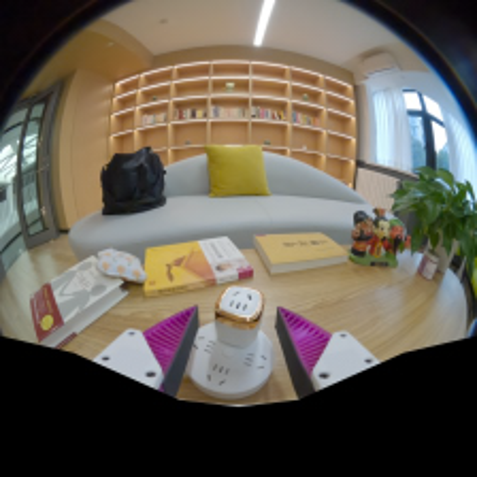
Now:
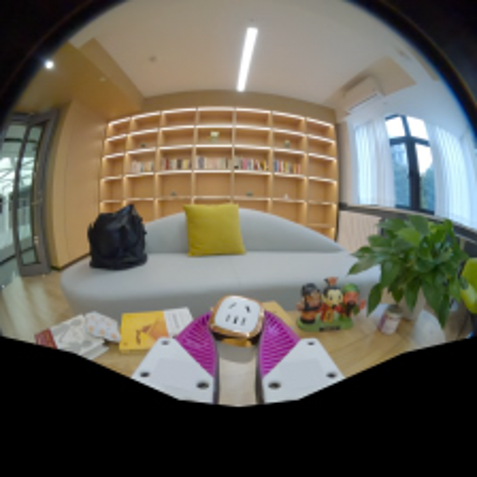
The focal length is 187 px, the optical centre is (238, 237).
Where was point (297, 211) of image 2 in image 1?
[315, 163]
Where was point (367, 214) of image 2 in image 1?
[385, 174]
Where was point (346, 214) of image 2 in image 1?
[363, 171]
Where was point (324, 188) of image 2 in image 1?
[342, 144]
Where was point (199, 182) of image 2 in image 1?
[214, 130]
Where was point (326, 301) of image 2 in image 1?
[377, 232]
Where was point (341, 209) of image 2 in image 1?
[359, 166]
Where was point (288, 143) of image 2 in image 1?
[306, 97]
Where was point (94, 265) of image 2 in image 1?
[107, 212]
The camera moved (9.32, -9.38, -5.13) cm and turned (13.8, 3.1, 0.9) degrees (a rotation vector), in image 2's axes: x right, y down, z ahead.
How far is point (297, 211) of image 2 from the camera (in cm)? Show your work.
Same point in image 1: (315, 163)
Lens distortion: too large to triangulate
Depth ≈ 295.3 cm
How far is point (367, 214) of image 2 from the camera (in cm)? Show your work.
Same point in image 1: (385, 174)
Lens distortion: too large to triangulate
Depth ≈ 220.2 cm
